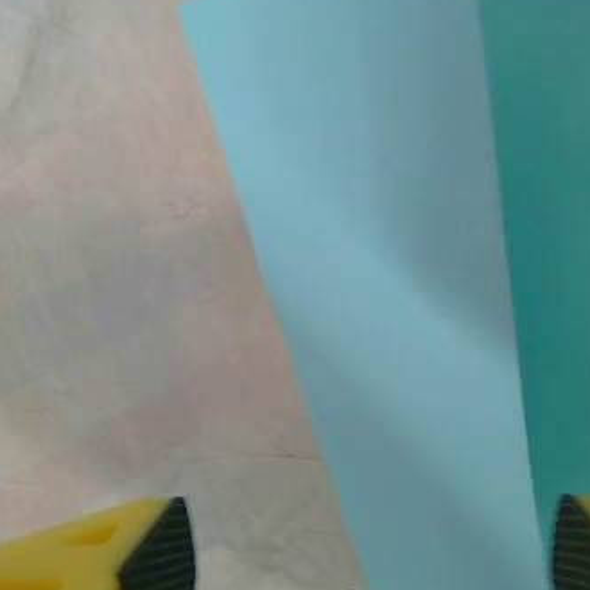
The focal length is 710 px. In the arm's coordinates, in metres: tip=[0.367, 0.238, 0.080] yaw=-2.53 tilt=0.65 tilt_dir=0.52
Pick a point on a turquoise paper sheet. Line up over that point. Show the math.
Turquoise paper sheet: pixel (343, 56)
Spot straight below the gripper: (565, 339)
Offset right in the picture ≈ -0.053 m
Offset up in the picture ≈ 0.052 m
Picture right, in the arm's axes = (cos(yaw), sin(yaw)) = (cos(-2.53), sin(-2.53)) = (-0.819, -0.574)
Picture up, in the arm's axes = (-sin(yaw), cos(yaw)) = (0.574, -0.819)
Move = offset right × picture right + offset up × picture up = -0.053 × (-0.819, -0.574) + 0.052 × (0.574, -0.819) = (0.073, -0.012) m
Target = tip + move = (0.367, 0.238) + (0.073, -0.012) = (0.440, 0.226) m
Distance to move = √(0.073² + (-0.012)²) = 0.074 m
Already lined up (within 0.02 m)? 0.074 ≥ 0.02, so no
